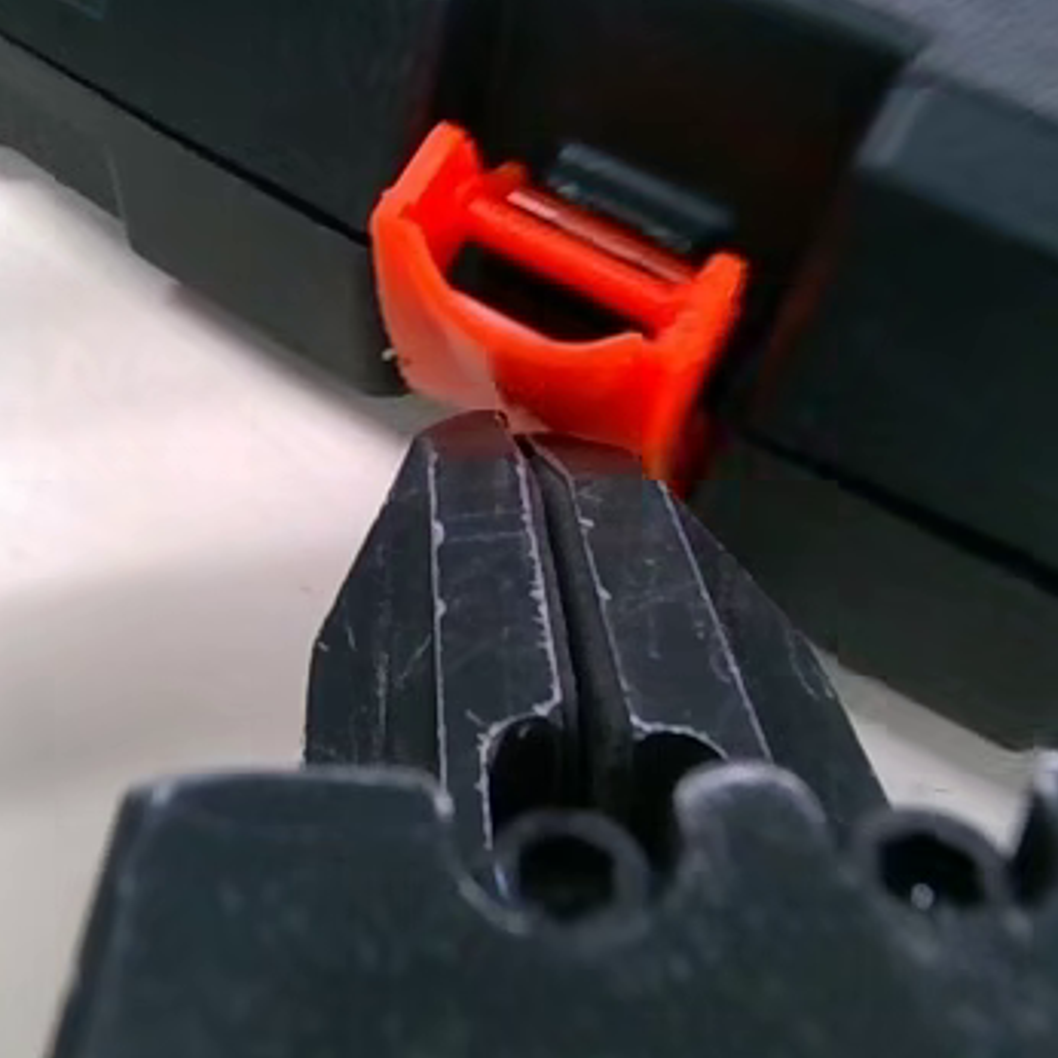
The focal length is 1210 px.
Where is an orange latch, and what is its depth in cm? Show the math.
Location: (619, 386)
Opposite edges: (370, 228), (703, 382)
Size in pixels = √((703 − 370)² + (382 − 228)²) = 367 px
True size ≈ 3.0 cm
Depth = focal length × true size / size in pixels = 1210 × 3.0 / 367 = 9.9 cm
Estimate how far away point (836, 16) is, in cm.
8.8
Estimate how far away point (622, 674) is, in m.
0.062
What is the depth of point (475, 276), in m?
0.105
